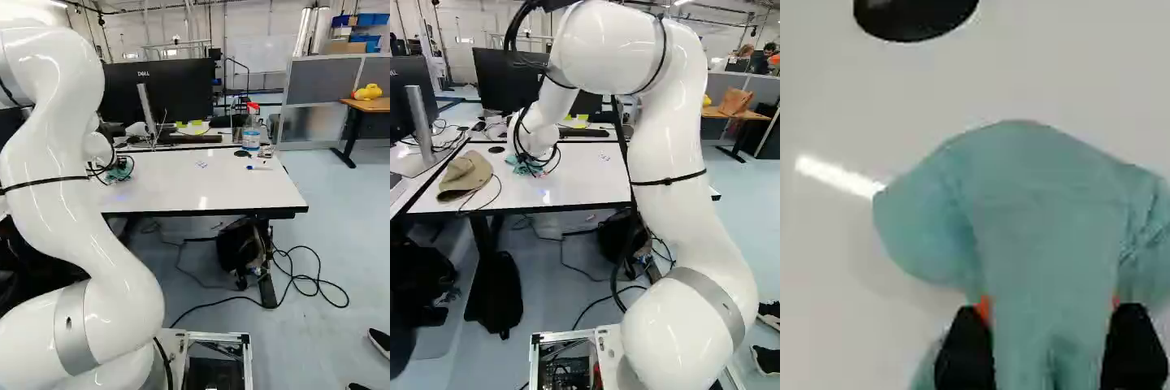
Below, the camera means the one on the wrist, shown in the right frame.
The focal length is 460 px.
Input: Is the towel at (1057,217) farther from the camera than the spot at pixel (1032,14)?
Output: Nope
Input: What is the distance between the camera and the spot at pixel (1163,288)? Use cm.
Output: About 17.1 centimeters.
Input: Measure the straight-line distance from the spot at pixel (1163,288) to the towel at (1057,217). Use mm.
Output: Straight line: 60 millimeters.
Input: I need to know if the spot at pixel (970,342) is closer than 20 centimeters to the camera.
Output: Yep
